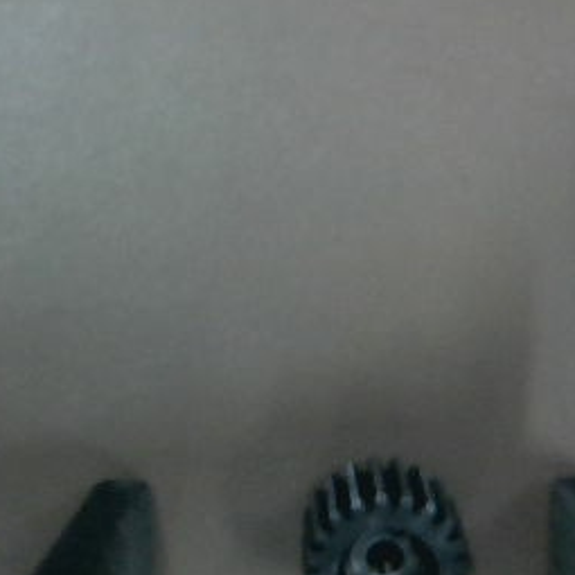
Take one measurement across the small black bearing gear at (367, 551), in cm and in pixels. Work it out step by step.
Actual size ≈ 2.2 cm
Endpoints: (303, 551), (467, 551)
Size in pixels = 467 - 303 = 164 px
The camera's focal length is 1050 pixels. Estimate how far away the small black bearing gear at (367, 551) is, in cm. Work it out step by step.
Depth = focal length * actual size / size in pixels = 1050 * 2.2 / 164 = 14.1 cm
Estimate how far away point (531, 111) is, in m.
0.14
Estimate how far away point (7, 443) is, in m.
0.14
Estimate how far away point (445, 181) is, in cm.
13.9
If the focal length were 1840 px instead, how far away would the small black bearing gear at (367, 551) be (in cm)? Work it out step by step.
Depth = focal length * actual size / size in pixels = 1840 * 2.2 / 164 = 24.7 cm
